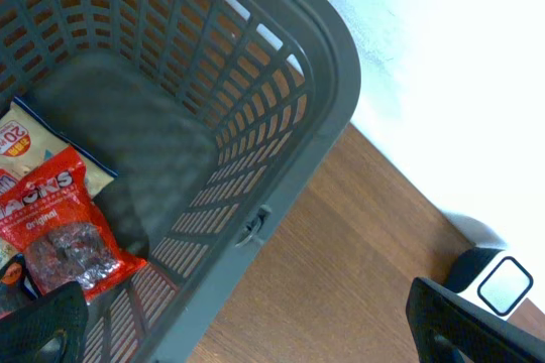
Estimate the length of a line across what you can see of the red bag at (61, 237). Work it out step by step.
Actual span ~ 14.4 cm
Edges: (22, 179), (99, 292)
Apparent span = sqrt((99 - 22)**2 + (292 - 179)**2) = 137 px
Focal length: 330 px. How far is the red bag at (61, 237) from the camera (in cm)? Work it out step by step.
Depth = focal length * actual span / apparent span = 330 * 14.4 / 137 = 34.7 cm
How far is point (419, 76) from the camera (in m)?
0.443
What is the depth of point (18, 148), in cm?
34.3
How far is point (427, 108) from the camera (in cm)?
47.4
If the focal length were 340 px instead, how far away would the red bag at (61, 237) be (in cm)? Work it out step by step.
Depth = focal length * actual span / apparent span = 340 * 14.4 / 137 = 35.7 cm
